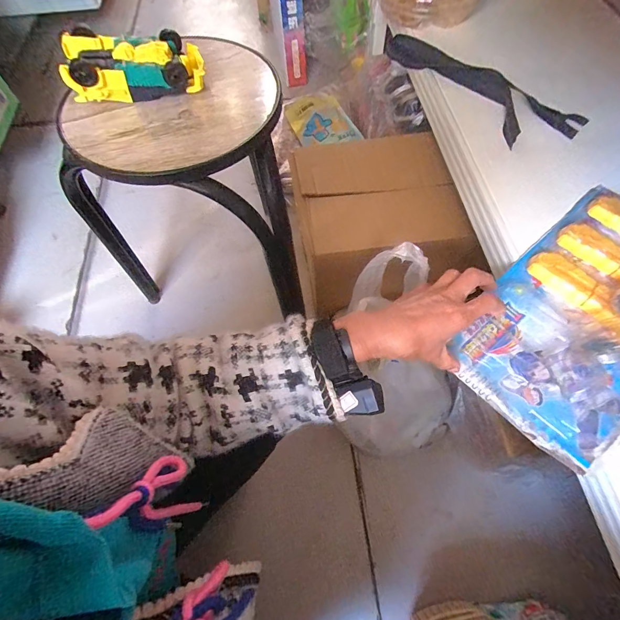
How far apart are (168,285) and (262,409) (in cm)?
61.8

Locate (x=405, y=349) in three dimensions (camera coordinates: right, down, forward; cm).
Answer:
(8.7, 3.6, 31.4)

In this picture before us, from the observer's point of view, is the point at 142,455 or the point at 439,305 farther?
the point at 439,305

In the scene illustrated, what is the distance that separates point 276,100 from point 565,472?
2.385 feet

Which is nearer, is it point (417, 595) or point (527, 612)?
point (527, 612)

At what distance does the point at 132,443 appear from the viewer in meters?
0.25

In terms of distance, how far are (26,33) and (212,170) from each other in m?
1.47

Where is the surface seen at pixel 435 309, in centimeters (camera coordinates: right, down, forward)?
(11.9, 0.0, 32.5)

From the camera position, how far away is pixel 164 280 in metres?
0.83

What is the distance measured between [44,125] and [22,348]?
4.072 ft

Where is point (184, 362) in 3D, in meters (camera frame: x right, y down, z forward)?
(-0.116, 0.048, 0.317)

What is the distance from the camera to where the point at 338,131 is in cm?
84.8

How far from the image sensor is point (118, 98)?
1.379ft

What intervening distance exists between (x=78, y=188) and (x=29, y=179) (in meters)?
0.62

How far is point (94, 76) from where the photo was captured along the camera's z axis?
15.05 inches

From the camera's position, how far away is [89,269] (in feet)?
2.65

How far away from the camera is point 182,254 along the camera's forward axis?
2.856ft

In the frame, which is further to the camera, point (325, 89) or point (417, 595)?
point (325, 89)

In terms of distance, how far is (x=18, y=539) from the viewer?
15.1cm

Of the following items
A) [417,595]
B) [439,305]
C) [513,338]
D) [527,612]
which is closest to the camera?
[439,305]

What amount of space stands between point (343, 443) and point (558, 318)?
16.54 inches

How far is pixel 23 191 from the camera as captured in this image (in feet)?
3.02

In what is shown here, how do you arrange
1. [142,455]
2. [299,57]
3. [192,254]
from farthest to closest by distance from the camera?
[299,57] → [192,254] → [142,455]
